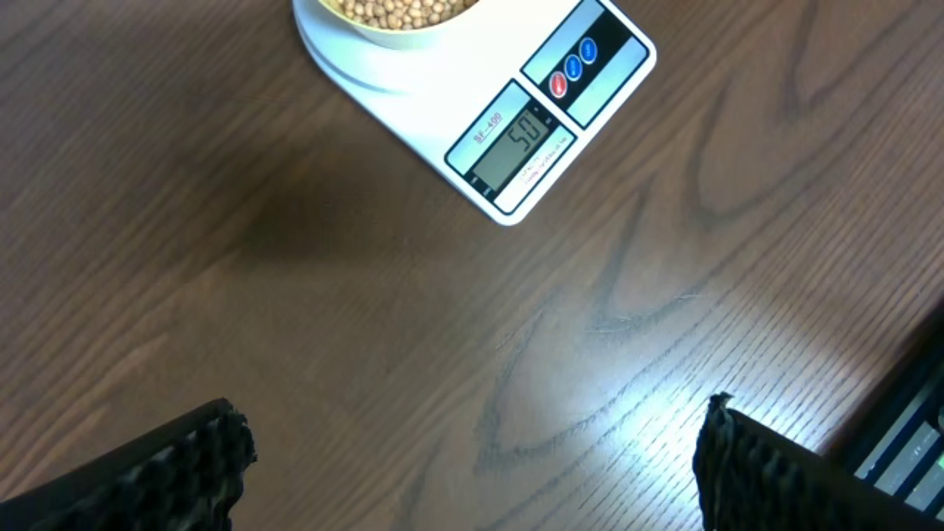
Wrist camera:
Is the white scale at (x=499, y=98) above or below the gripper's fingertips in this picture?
Above
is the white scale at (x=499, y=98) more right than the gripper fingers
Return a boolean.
True
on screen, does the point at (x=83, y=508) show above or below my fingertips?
Below
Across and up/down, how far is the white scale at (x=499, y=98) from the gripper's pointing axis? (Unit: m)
right: 0.015, up: 0.035
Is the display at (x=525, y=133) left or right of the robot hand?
right
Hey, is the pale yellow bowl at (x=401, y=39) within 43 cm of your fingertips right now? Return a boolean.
True
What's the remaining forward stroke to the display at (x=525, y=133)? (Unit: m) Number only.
0.234
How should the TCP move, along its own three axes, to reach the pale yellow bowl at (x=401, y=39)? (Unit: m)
left: 0.038, up: 0.069, forward: 0.206
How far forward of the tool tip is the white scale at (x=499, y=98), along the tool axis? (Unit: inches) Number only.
9.5
